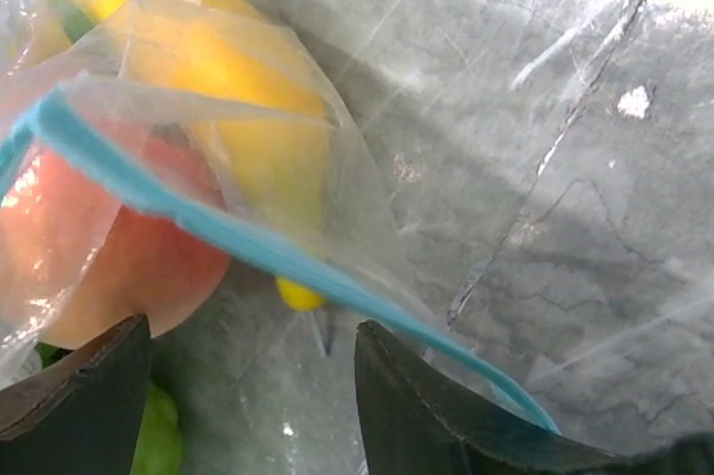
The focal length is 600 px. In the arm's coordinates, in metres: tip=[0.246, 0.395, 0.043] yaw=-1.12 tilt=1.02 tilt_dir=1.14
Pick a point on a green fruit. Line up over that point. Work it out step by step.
Green fruit: at (155, 472)
Going straight down, the gripper lands at: (323, 314)
Gap right in the image ≈ -0.058 m
Gap up in the image ≈ -0.063 m
Image right, in the arm's axes = (cos(yaw), sin(yaw)) = (cos(-1.12), sin(-1.12)) = (0.436, -0.900)
Image up, in the arm's axes = (-sin(yaw), cos(yaw)) = (0.900, 0.436)
Move = gap right × image right + gap up × image up = -0.058 × (0.436, -0.900) + (-0.063) × (0.900, 0.436) = (-0.082, 0.025) m
Target = tip + move = (0.246, 0.395) + (-0.082, 0.025) = (0.164, 0.420) m
Length of the move = √((-0.082)² + 0.025²) = 0.086 m
Lined up to begin with (within 0.02 m)? 0.086 ≥ 0.02, so no
